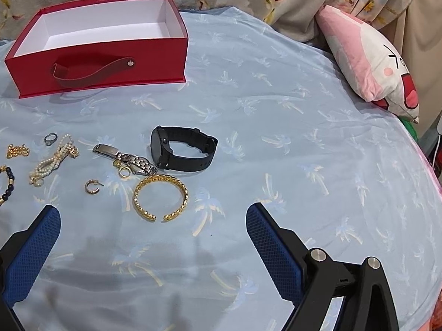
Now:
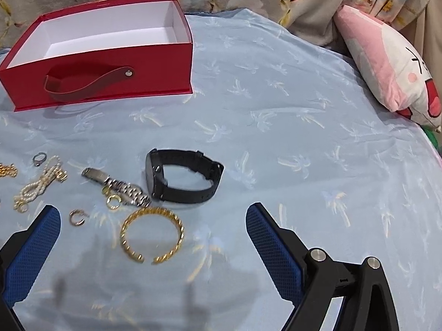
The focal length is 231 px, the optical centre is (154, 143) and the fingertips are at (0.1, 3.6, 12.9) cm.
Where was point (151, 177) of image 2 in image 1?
[158, 149]
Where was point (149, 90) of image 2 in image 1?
[147, 79]
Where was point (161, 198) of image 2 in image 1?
[166, 167]
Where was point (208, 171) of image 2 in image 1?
[204, 145]
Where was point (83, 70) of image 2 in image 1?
[89, 59]
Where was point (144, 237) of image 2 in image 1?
[153, 200]
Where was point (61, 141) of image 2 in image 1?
[70, 123]
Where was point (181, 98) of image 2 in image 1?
[176, 86]
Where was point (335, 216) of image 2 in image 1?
[314, 185]
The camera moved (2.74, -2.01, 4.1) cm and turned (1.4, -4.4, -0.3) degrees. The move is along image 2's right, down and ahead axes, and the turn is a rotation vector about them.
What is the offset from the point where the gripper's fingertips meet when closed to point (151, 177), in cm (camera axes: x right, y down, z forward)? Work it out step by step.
Same point in image 1: (158, 149)
Lens distortion: small
Corrected for the turn = (158, 149) rotated by (-1.4, 4.4, 0.3) degrees = (176, 155)
Shift in x = 176 - 151 = 25 px
Pixels from centre = 176 - 154 = 22 px
Depth = (focal length * move right - pixels from centre * move ahead) / shift = (231 * 2.74 - 22 * 4.1) / 25 = (632.94 - 90.2) / 25 = 542.74 / 25 = 21.7 cm
Right of the camera = (x - centre x) * depth / focal length = (151 - 154) * 21.7 / 231 = -0.3 cm
Down from the camera = (y - centre y) * depth / focal length = (177 - 143) * 21.7 / 231 = 3.2 cm
From the fingertips = (right, down, depth) - fingertips = (-0.3, 3.2, 21.7) - (0.1, 3.6, 12.9) = (-0.4, -0.4, 8.8) cm
Between the fingers? no
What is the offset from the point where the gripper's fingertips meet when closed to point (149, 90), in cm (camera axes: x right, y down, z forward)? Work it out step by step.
Same point in image 1: (147, 79)
Lens distortion: small
Corrected for the turn = (147, 79) rotated by (-1.4, 4.4, 0.3) degrees = (165, 85)
Shift in x = 165 - 149 = 16 px
Pixels from centre = 165 - 154 = 11 px
Depth = (focal length * move right - pixels from centre * move ahead) / shift = (231 * 2.74 - 11 * 4.1) / 16 = (632.94 - 45.1) / 16 = 587.84 / 16 = 36.7 cm
Right of the camera ≈ -0.8 cm
Down from the camera ≈ -8.6 cm
From the fingertips = (right, down, depth) - fingertips = (-0.8, -8.6, 36.7) - (0.1, 3.6, 12.9) = (-0.9, -12.2, 23.8) cm
Between the fingers? no
